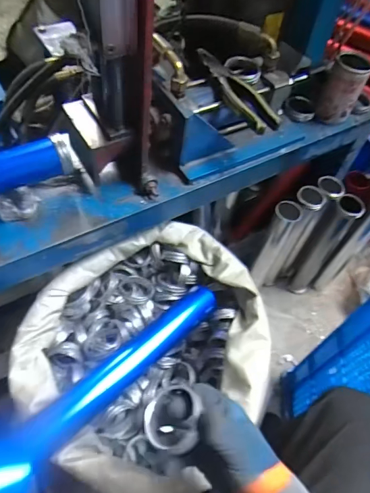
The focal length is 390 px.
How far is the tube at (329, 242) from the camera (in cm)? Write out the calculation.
Opposite edges: (358, 197), (288, 288)
Real size across the line of sight ≈ 28.4 cm
Size in the image = √((358 - 288)² + (288 - 197)²) = 115 px
Depth = focal length · real size / size in the image = 390 · 28.4 / 115 = 96.3 cm
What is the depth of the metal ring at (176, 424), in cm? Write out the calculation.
Opposite edges: (173, 384), (174, 455)
Real size across the line of sight ≈ 6.7 cm
Size in the image = √((174 - 173)² + (455 - 384)²) = 71 px
Depth = focal length · real size / size in the image = 390 · 6.7 / 71 = 36.8 cm
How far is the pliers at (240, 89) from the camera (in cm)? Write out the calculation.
Opposite edges: (196, 51), (276, 129)
Real size across the line of sight ≈ 17.1 cm
Size in the image = √((276 - 196)² + (129 - 51)²) = 112 px
Depth = focal length · real size / size in the image = 390 · 17.1 / 112 = 59.5 cm
